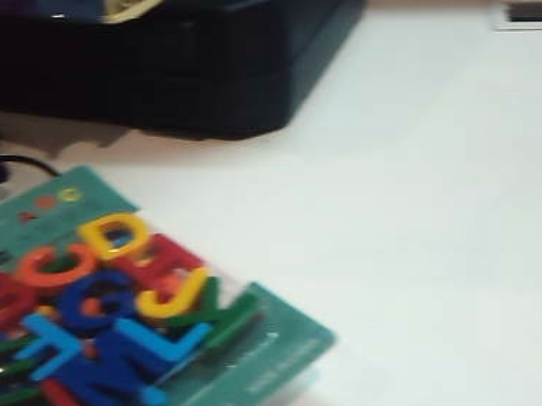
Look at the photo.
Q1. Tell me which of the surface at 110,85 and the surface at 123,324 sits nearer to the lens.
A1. the surface at 123,324

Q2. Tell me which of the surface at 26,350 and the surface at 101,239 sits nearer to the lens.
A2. the surface at 26,350

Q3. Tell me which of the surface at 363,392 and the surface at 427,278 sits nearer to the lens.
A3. the surface at 363,392

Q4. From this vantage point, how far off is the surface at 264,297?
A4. ~10.5 inches

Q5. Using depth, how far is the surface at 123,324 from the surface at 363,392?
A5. ~3.9 inches

